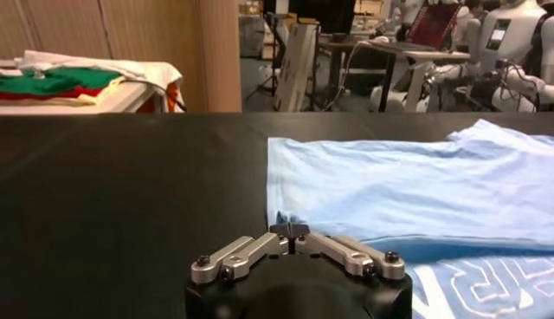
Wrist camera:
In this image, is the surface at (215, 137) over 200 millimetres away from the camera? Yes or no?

yes

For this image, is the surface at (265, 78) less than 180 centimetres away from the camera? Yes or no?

no

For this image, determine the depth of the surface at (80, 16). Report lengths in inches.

55.8 inches

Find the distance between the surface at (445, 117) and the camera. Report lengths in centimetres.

58.0 centimetres

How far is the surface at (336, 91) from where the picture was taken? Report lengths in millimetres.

2223 millimetres

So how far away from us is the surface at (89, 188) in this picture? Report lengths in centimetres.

33.0 centimetres

